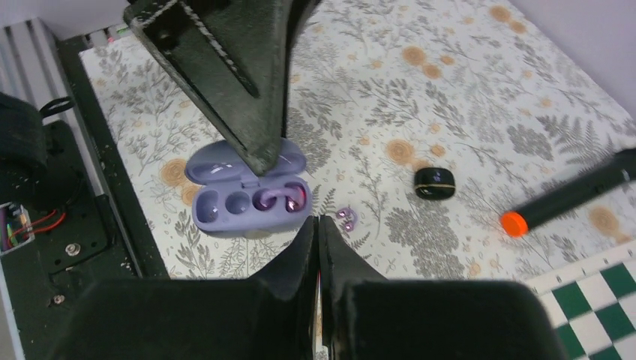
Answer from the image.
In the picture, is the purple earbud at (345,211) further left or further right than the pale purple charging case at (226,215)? right
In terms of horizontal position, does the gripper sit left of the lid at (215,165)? Nope
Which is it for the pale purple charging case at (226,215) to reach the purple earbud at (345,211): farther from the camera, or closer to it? farther
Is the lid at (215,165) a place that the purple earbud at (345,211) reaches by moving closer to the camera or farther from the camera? closer
